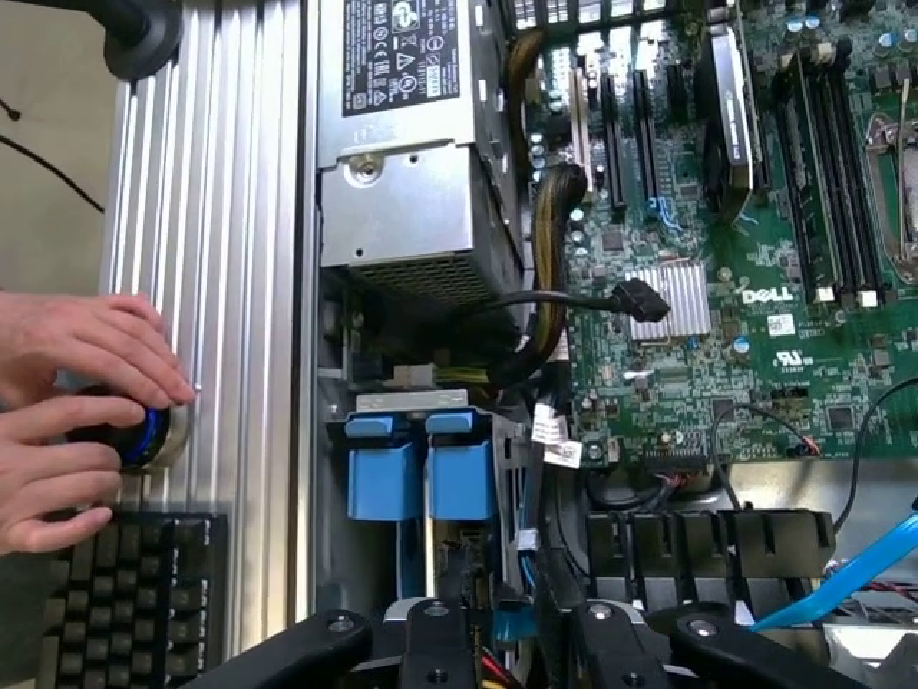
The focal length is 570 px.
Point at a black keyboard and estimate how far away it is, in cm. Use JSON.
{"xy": [135, 603], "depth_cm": 36.6}
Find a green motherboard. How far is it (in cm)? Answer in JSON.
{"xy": [805, 358], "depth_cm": 31.4}
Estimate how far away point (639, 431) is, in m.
0.328
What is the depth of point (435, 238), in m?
0.217
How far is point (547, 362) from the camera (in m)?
0.295
